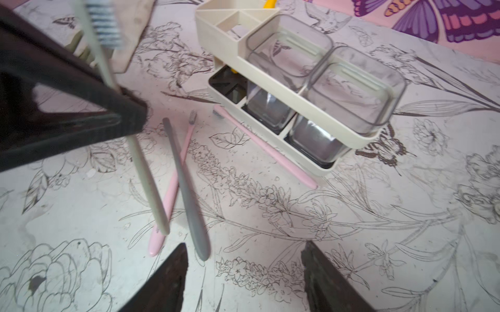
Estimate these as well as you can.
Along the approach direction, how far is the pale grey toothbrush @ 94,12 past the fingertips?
1.5 in
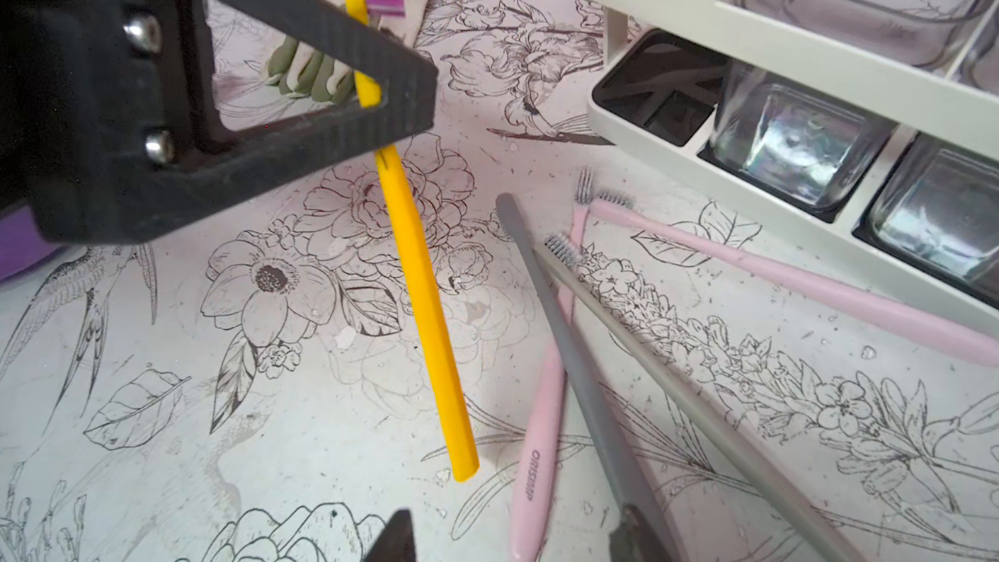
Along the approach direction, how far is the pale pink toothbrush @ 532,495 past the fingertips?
2.9 in
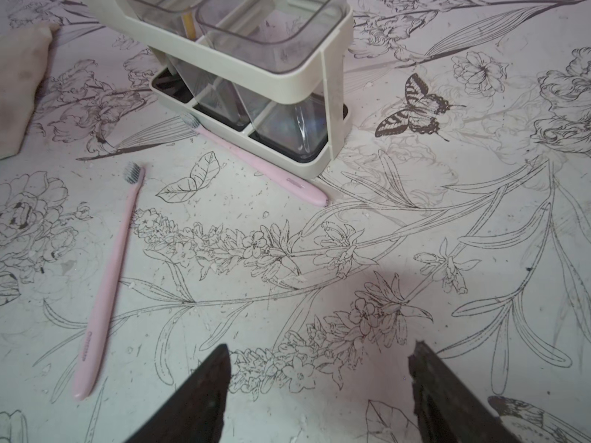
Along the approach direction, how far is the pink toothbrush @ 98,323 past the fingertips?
2.8 in
